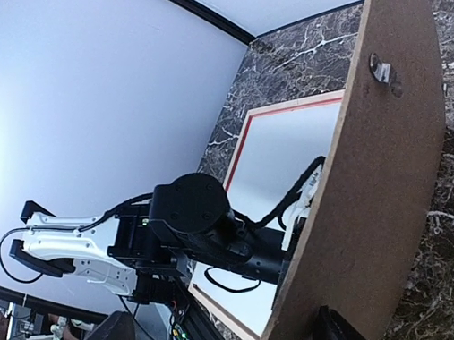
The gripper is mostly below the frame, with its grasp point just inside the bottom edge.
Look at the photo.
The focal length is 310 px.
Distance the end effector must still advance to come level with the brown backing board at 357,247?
3.1 cm

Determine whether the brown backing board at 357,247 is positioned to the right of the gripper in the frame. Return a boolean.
true

